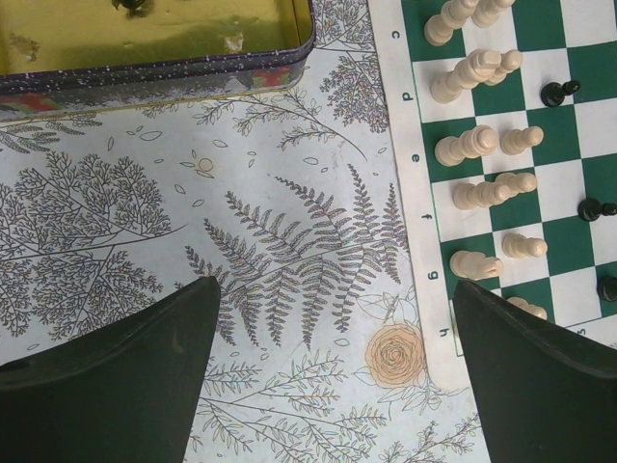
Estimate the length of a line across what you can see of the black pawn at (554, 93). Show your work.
True span ~ 2.0 cm
Endpoints: (541, 95), (575, 92)
Span in the image = sqrt((575 - 541)**2 + (95 - 92)**2) = 34 px
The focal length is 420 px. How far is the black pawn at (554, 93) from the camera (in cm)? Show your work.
Distance = focal length * true span / span in the image = 420 * 2.0 / 34 = 24.7 cm
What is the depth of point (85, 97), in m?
0.192
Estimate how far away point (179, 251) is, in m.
0.227
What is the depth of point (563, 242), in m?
0.277
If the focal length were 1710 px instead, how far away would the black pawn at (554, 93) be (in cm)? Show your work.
Distance = focal length * true span / span in the image = 1710 * 2.0 / 34 = 100.6 cm
